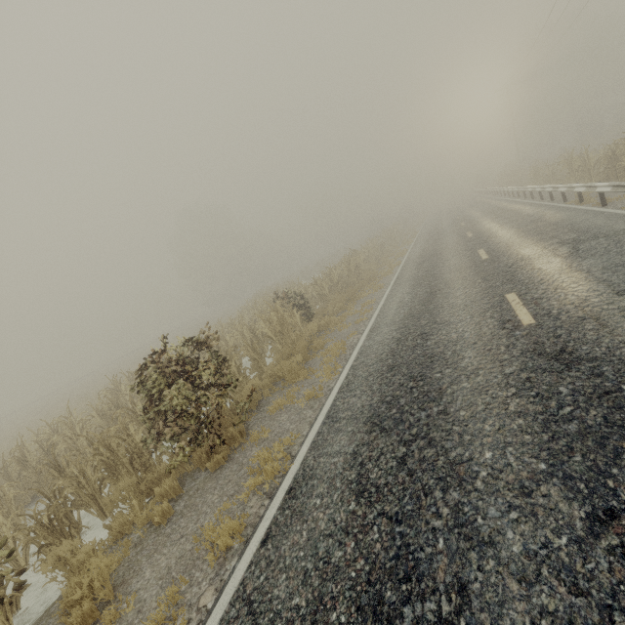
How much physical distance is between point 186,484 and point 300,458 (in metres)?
2.65

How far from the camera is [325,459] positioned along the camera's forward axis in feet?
14.6

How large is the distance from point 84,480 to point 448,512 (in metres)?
7.09

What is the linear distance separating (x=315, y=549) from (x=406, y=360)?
3726 mm

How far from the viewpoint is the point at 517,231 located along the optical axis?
12.0 m

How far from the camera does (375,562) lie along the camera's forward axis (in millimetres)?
2740

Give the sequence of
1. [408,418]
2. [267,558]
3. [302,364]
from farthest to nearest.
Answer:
[302,364] → [408,418] → [267,558]

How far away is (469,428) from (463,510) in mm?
1089

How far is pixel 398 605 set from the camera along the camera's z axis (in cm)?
235

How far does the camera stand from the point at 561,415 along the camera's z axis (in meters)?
3.26

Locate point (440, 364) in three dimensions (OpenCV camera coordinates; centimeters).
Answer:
(218, 89, 531)

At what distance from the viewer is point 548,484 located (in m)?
2.66

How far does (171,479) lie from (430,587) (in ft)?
18.3

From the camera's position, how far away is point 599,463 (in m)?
2.64

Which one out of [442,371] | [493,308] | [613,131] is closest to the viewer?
[442,371]

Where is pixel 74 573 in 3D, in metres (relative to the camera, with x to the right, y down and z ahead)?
(-3.68, 4.04, 4.83)

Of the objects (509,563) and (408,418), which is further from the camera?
(408,418)

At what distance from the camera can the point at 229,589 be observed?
3225 millimetres

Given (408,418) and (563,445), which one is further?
(408,418)

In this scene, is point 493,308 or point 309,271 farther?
point 309,271

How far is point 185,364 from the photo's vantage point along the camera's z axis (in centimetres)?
646
